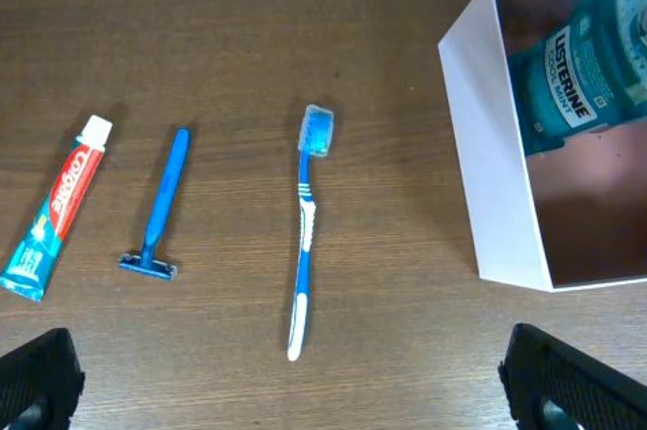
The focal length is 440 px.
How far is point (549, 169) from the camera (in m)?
0.34
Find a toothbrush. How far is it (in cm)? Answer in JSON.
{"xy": [316, 129], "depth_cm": 33.3}
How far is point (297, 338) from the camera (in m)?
0.32
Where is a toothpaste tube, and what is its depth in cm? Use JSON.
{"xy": [23, 276], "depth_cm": 32.0}
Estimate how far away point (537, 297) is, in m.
0.34
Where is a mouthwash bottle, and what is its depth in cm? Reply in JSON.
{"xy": [601, 78], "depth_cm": 22.9}
